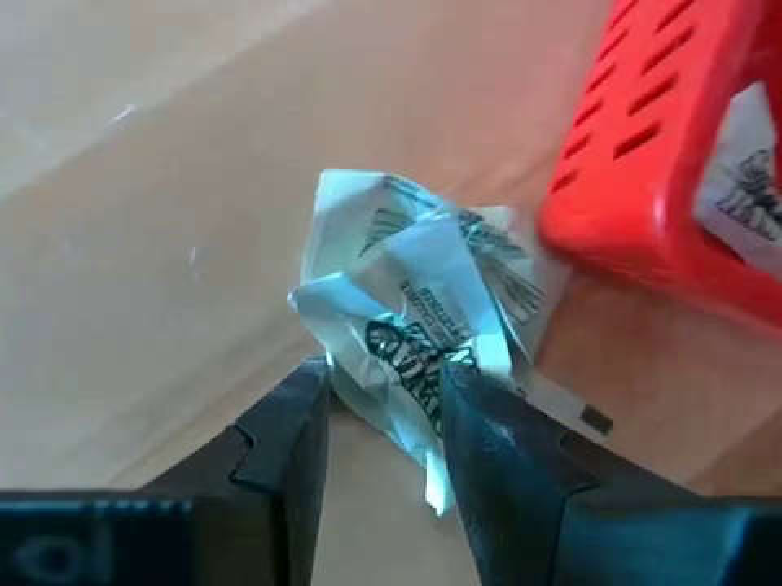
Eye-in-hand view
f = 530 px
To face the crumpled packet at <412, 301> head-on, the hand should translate 0.003 m right and 0.022 m up.
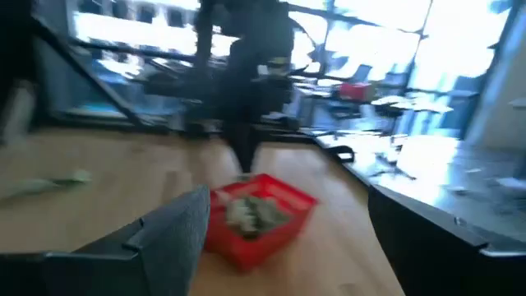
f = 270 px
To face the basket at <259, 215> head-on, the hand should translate 0.023 m left and 0.150 m down.
